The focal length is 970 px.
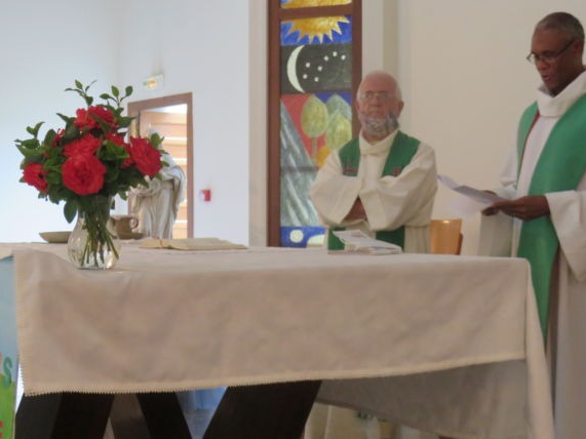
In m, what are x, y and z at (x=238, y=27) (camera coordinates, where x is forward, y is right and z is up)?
(9.74, -0.54, 1.92)

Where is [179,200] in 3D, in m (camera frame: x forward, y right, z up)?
(8.79, -1.03, 0.17)

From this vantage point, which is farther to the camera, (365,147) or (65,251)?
(365,147)

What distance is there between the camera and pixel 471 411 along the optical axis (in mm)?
2710

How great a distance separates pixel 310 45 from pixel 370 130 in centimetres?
272

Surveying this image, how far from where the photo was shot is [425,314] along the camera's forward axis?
240 cm

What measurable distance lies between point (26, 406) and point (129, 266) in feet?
1.65

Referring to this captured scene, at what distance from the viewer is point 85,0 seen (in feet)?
37.3

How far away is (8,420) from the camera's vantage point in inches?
84.7

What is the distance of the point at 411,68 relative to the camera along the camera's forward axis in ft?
21.1

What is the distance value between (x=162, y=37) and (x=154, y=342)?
9147 millimetres

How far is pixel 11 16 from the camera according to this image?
10827 millimetres

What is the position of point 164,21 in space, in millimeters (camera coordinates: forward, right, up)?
(10834, -1425, 2207)

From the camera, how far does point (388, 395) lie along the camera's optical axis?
2981 millimetres

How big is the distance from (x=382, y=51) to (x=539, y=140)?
9.27ft

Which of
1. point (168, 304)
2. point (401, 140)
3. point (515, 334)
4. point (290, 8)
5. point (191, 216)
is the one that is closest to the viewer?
point (168, 304)

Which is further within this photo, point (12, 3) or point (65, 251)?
point (12, 3)

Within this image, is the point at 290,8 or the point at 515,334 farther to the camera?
the point at 290,8

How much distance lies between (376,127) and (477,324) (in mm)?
1715

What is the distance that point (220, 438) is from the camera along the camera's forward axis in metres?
2.59

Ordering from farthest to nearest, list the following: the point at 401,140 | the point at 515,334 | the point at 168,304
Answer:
the point at 401,140 > the point at 515,334 > the point at 168,304

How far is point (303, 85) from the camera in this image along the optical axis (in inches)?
264

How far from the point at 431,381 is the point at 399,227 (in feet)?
3.78
